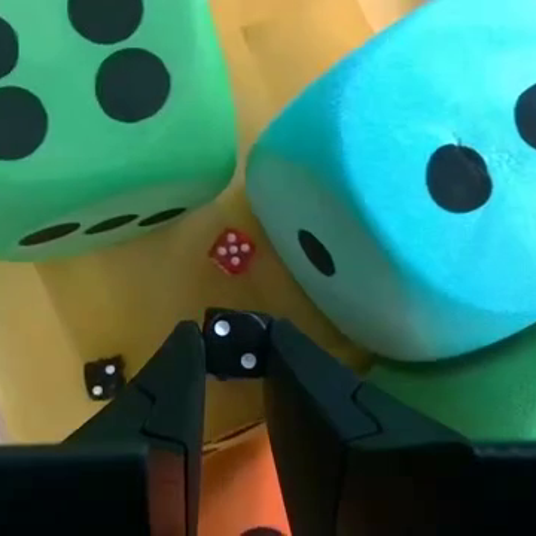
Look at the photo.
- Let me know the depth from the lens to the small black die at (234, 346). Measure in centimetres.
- 10 centimetres
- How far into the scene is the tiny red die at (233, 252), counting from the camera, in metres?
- 0.19 metres
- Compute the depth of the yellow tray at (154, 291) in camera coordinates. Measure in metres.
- 0.19 metres
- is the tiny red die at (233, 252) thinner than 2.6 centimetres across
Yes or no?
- Yes
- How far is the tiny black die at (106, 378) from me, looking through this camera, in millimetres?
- 181 millimetres
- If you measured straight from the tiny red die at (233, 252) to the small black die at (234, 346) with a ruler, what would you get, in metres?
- 0.09 metres
